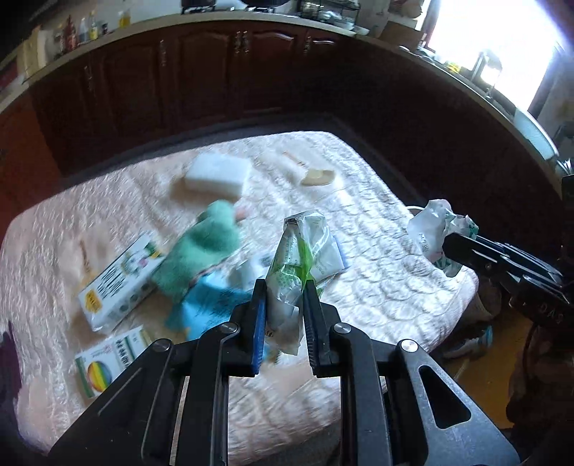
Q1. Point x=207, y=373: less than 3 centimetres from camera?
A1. No.

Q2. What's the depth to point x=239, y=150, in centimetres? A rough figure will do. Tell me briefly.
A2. The camera sees point x=239, y=150 at a depth of 38 centimetres.

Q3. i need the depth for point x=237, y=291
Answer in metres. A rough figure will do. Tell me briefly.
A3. The camera is separated from point x=237, y=291 by 0.20 metres.

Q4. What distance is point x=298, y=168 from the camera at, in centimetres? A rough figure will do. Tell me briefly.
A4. The estimated depth of point x=298, y=168 from the camera is 37 centimetres.

